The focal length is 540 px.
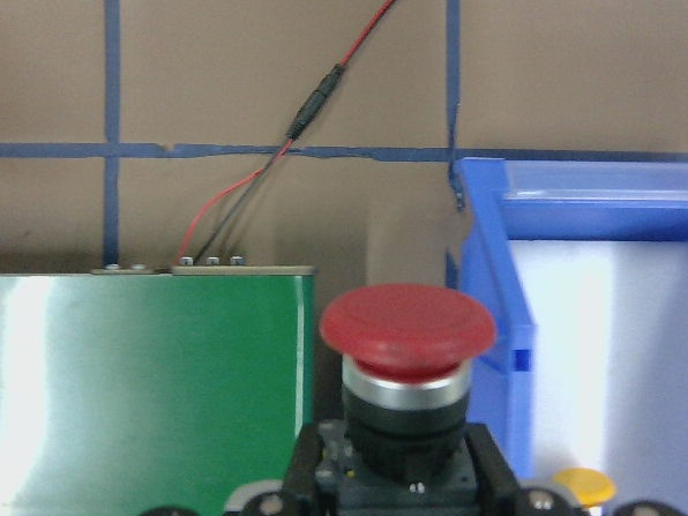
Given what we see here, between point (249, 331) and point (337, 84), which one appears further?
point (337, 84)

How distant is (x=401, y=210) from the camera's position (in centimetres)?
38.1

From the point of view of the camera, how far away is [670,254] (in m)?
0.365

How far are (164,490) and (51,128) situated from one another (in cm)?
24.7

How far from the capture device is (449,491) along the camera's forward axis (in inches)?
4.47

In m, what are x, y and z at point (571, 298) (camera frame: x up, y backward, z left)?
(-0.027, -0.361, -0.155)

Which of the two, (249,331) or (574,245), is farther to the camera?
(574,245)

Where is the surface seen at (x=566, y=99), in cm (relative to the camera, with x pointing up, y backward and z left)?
(11.5, -38.7, -16.1)

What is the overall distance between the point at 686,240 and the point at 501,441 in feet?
0.722

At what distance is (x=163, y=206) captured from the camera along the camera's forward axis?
1.218 ft

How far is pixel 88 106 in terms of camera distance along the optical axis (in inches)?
14.47

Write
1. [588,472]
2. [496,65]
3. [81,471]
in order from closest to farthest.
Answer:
[81,471] → [588,472] → [496,65]

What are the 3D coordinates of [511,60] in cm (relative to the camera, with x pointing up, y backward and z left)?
(14.2, -38.4, -12.0)

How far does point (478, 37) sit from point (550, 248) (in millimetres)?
159

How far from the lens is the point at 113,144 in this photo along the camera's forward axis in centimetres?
36.9

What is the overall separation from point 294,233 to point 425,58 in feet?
0.508

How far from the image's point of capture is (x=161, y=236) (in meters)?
0.371

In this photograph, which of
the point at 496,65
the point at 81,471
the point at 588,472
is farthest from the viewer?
the point at 496,65

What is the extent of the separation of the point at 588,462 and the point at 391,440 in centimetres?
30.3

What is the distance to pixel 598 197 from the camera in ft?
1.054

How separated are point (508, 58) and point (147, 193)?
27.2cm

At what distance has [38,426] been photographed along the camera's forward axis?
0.302m
